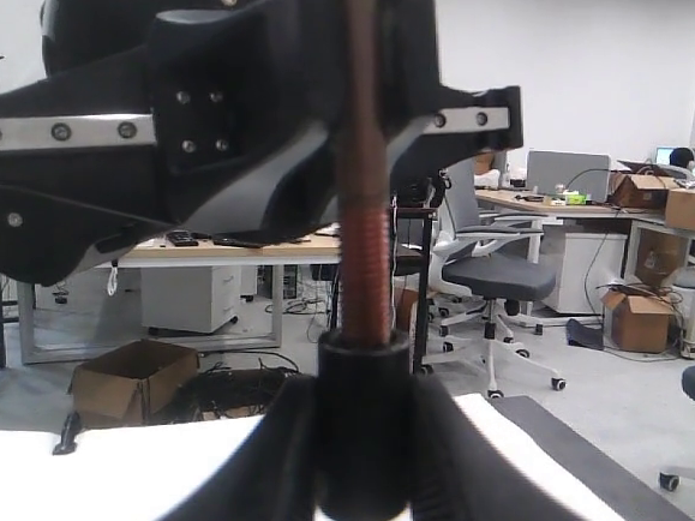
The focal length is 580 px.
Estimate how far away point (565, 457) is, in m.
0.677
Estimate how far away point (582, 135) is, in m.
4.911
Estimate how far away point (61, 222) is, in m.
0.172
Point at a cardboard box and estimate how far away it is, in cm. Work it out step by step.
Location: (640, 316)
Opposite edges: (629, 351), (640, 296)
Size in the image = sqrt((640 - 629)^2 + (351 - 296)^2) = 56 px
Physical size: about 31.7 cm
Depth = focal length * physical size / size in the image = 580 * 31.7 / 56 = 328.3 cm
